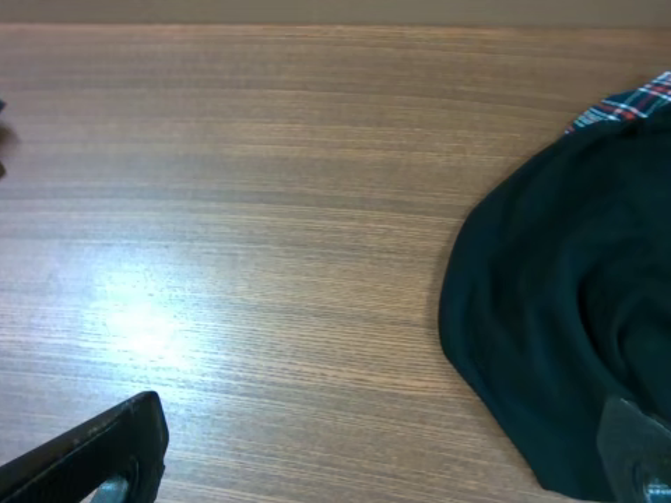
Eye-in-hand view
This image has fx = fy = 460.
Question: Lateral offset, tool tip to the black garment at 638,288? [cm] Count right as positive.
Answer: 14.5

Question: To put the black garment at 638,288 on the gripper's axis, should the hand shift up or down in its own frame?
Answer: down

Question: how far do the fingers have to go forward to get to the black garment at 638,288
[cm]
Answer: 16.4

